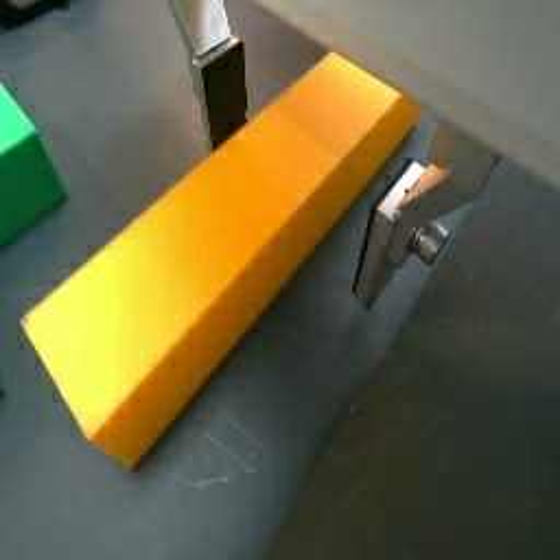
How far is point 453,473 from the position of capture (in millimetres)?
86

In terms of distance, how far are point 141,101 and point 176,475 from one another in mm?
158

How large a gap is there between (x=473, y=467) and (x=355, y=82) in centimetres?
12.5

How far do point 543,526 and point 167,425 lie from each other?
4.25 inches

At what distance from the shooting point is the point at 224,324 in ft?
0.391

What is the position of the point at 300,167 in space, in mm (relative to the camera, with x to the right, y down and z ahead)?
(10, -32, 131)

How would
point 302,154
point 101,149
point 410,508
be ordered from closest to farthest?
point 410,508 < point 302,154 < point 101,149

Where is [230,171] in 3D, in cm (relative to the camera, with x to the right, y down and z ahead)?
(-1.6, -3.1, 12.9)

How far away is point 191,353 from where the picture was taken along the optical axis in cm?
11.0

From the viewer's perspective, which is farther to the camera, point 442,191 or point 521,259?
point 521,259

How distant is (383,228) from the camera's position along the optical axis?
105mm

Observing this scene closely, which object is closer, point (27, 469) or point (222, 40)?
point (27, 469)

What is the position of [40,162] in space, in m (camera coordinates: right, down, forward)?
(-0.103, -0.039, 0.149)

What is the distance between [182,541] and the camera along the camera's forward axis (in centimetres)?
11.1

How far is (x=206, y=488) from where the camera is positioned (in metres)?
0.117

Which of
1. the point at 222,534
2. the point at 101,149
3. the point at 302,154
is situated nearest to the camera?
the point at 222,534

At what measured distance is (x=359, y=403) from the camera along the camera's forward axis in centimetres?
12.1

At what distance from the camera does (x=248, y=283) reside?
0.119 metres

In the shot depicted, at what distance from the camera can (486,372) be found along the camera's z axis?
0.099 meters

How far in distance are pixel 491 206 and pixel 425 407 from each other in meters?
0.091

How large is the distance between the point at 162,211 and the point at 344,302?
0.264ft

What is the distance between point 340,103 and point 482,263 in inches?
2.99
